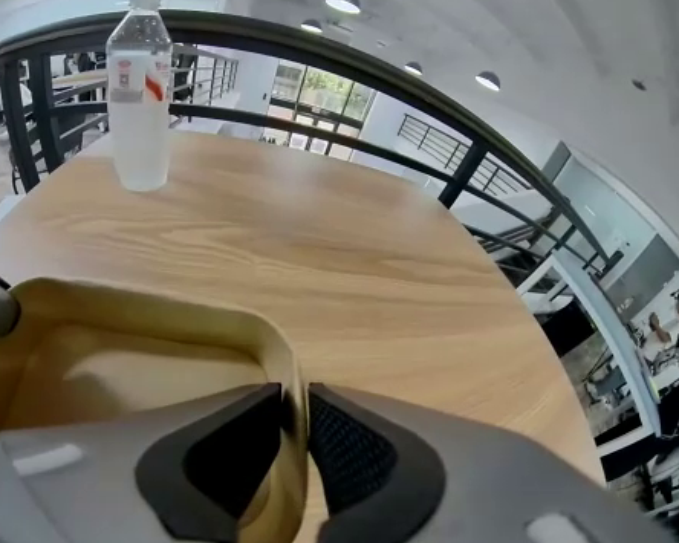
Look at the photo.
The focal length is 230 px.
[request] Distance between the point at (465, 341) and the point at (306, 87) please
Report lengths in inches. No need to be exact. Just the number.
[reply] 260
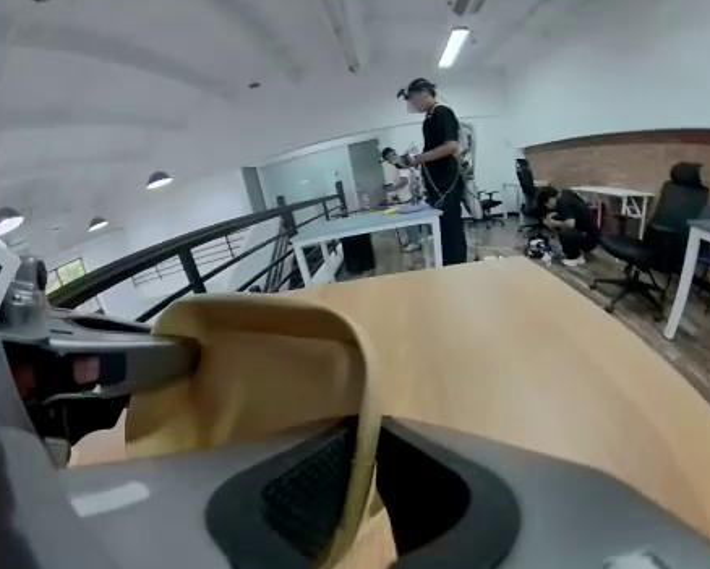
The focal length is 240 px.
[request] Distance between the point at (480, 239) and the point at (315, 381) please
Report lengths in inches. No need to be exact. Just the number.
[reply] 148
